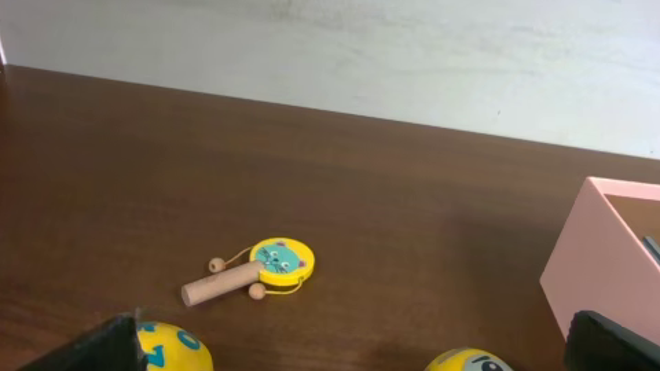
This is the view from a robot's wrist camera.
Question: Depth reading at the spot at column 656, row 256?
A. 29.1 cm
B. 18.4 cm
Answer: A

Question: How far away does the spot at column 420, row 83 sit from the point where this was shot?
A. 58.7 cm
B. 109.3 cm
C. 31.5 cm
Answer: A

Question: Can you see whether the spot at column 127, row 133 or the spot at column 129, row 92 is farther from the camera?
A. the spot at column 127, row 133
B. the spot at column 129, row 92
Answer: B

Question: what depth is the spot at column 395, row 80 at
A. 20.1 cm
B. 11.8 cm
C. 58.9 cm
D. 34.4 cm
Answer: C

